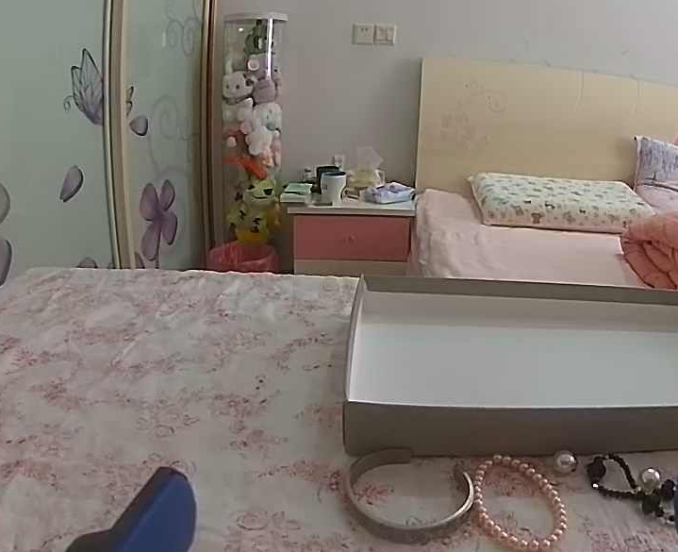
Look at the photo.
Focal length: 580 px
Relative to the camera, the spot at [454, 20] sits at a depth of 2.18 meters.
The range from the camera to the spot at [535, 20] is 2.15 meters.
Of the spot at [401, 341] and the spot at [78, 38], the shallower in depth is the spot at [401, 341].
